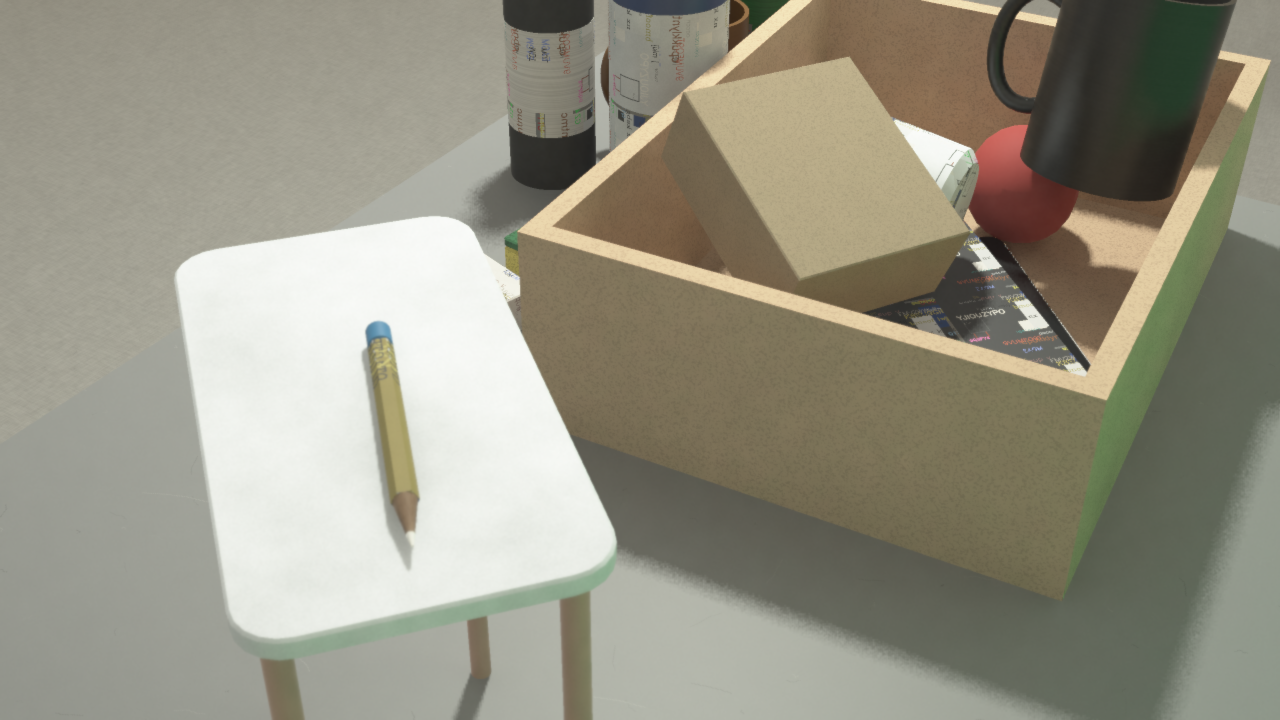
| farther from viewpoint point (976, 15) vs the pencil at (393, 426) | Point (976, 15) |
| more distant of the box at (812, 188) / point (417, 71) | Point (417, 71) |
| the pencil at (393, 426) to the box at (812, 188) dist | 36.8 cm |
| camera range to point (379, 540) | 43.7 cm |
| spatial distance point (417, 71) to point (1162, 46) | 200.9 cm |
